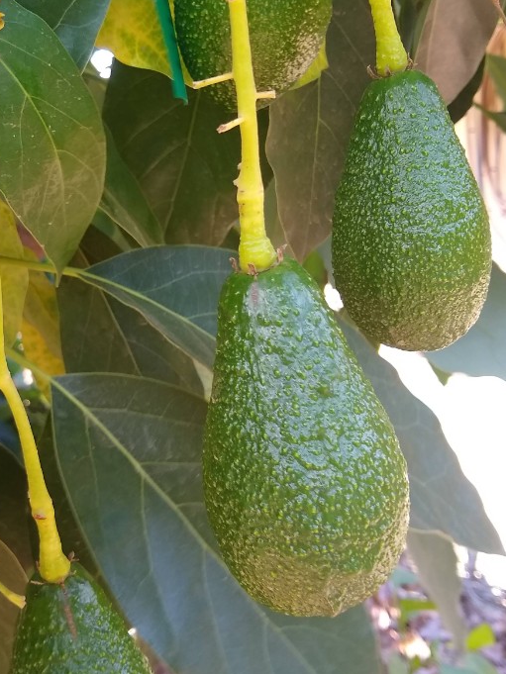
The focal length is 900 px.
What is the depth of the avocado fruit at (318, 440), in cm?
37.1
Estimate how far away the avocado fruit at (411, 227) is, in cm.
45.0
